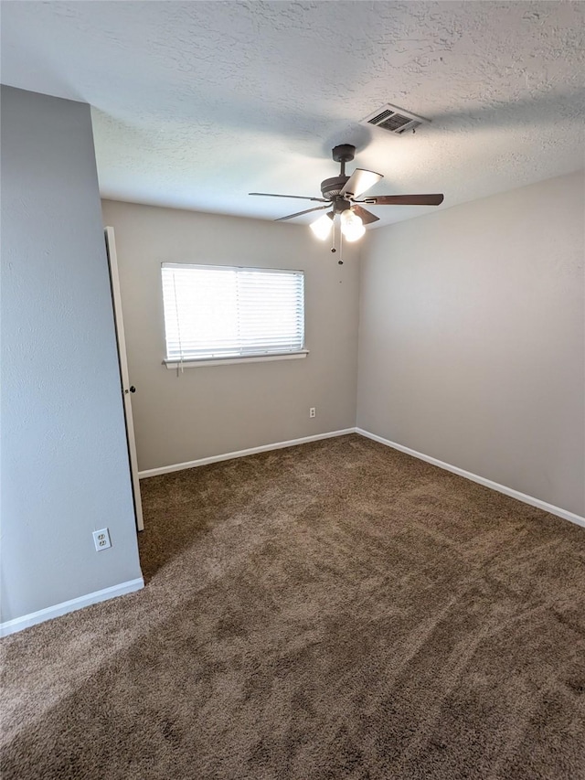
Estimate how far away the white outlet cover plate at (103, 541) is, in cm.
197.8
